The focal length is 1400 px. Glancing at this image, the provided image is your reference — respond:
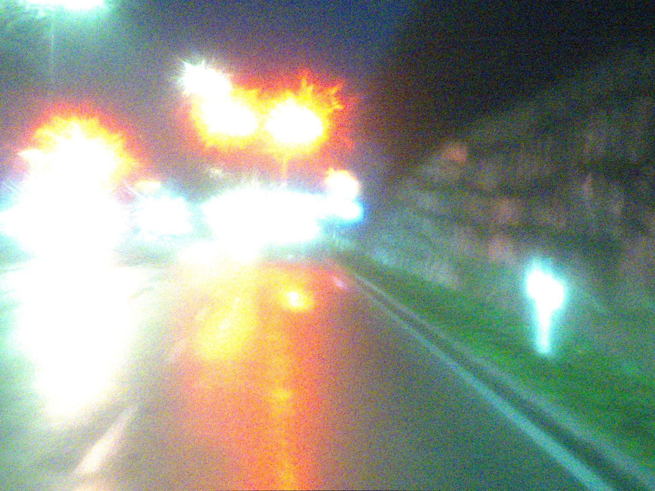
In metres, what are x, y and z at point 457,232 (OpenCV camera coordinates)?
(2.56, -0.26, 27.58)

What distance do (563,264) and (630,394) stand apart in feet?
9.38

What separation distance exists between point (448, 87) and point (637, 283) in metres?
38.6

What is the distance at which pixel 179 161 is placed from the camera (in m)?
78.4

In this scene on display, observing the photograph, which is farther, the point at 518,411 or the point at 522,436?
the point at 518,411

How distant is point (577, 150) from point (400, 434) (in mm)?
7278

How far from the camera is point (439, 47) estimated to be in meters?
54.0

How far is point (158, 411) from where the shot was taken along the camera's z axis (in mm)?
11173

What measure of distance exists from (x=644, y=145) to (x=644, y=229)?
0.82m

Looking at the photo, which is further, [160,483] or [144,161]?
[144,161]

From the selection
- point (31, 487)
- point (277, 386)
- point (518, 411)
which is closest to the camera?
point (31, 487)

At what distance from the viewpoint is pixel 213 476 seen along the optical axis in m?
8.56

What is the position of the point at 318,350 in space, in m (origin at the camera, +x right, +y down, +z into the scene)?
(-0.10, 1.24, 16.58)

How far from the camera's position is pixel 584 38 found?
31098mm

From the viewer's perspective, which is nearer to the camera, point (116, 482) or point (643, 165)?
point (116, 482)

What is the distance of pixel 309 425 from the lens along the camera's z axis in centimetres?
1053

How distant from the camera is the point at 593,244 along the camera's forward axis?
46.3ft

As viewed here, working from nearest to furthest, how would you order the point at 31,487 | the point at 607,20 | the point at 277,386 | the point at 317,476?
the point at 31,487 < the point at 317,476 < the point at 277,386 < the point at 607,20

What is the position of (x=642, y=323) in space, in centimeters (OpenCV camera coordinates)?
(299, 74, 1333)

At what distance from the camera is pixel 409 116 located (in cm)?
6906

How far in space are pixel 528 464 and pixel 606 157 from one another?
6.50 m

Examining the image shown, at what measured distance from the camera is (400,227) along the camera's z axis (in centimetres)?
6926

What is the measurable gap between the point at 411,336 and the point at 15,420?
8.88 m
